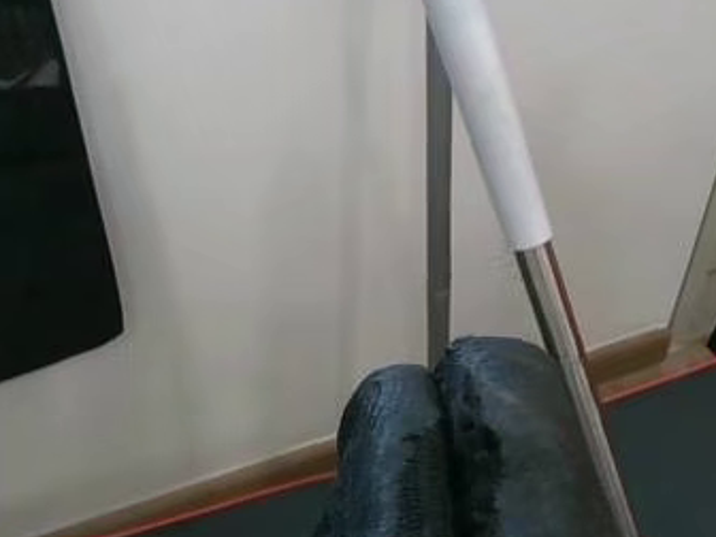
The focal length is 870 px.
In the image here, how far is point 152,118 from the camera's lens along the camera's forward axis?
2.262 ft

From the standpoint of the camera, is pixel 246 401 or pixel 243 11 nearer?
pixel 243 11

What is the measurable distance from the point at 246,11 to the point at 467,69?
37.9 cm

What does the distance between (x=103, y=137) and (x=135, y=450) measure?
0.378 m

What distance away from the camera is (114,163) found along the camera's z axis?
0.701m

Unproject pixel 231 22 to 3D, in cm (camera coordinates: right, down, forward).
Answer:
(-9.6, -18.9, 66.5)

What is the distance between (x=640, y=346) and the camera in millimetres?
1189

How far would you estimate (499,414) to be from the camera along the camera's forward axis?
7.9 cm

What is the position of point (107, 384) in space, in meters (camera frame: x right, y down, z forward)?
(-0.239, 0.111, 0.848)

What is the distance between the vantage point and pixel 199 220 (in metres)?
0.774

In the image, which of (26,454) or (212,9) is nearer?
(212,9)

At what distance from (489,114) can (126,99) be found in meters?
0.410

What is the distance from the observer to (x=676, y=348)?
1231 millimetres

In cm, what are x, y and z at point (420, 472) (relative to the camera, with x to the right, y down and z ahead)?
(0.6, 1.8, 7.5)

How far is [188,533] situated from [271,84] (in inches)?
14.59

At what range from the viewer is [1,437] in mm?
835

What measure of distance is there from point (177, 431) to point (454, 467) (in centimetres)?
88.7

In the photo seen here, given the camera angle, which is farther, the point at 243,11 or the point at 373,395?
the point at 243,11

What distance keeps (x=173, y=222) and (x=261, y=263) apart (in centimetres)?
10.4

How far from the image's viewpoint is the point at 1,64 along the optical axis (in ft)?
1.878

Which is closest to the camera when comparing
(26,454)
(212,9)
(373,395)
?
(373,395)

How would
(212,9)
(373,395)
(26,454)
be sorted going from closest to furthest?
1. (373,395)
2. (212,9)
3. (26,454)

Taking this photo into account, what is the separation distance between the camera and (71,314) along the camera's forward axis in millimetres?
722
